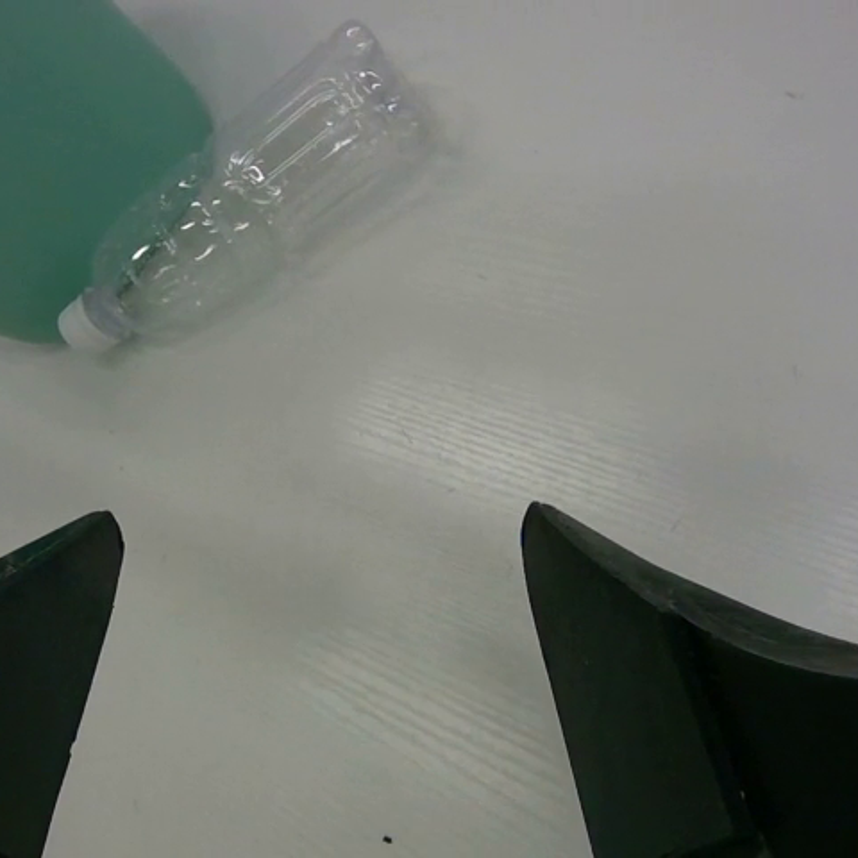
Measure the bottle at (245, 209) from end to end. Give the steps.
True size ≈ 20.3 cm
Endpoints: (82, 347), (399, 80)
Size in the image = √((399 − 82)² + (347 − 80)²) = 414 px
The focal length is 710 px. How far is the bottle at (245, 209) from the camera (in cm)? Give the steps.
Depth = focal length × true size / size in the image = 710 × 20.3 / 414 = 34.8 cm
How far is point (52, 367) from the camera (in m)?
0.429
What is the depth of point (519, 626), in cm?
27.1
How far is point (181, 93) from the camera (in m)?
0.369
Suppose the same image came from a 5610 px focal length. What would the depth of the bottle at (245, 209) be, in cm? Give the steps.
Depth = focal length × true size / size in the image = 5610 × 20.3 / 414 = 275.1 cm
